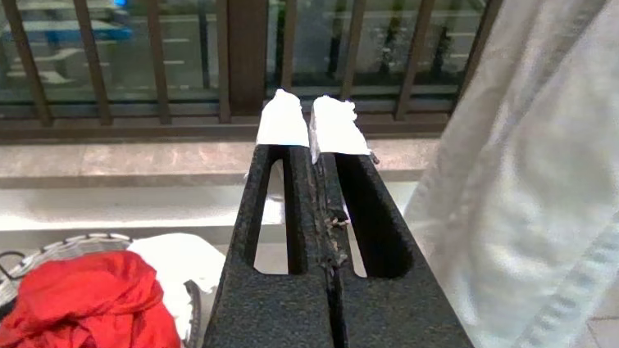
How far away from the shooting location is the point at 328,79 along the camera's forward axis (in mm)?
1081

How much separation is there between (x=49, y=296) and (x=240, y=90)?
0.545 metres

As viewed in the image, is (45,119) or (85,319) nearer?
(85,319)

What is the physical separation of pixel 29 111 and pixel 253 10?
0.542 metres

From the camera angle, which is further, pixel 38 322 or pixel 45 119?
pixel 45 119

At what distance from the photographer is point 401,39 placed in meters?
1.027

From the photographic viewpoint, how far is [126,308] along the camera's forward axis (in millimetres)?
725

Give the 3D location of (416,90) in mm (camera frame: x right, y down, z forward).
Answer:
(222, -177, 1126)

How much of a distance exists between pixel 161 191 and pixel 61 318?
0.493 m

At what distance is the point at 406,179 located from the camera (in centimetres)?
114.9

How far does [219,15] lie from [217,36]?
4.3cm

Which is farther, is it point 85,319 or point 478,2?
point 478,2

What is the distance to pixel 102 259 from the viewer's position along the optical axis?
2.586 feet

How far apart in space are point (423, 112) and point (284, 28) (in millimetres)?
372

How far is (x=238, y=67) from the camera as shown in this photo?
1.031 m

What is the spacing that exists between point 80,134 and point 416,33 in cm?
71.3

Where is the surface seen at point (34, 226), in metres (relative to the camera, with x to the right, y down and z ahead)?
(-0.640, 0.122, 1.185)

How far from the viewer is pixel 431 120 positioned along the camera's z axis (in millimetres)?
1147

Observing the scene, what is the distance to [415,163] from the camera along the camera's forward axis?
1.140 m

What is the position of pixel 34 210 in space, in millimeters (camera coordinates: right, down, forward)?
(-627, 83, 1158)

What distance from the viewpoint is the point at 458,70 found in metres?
1.105
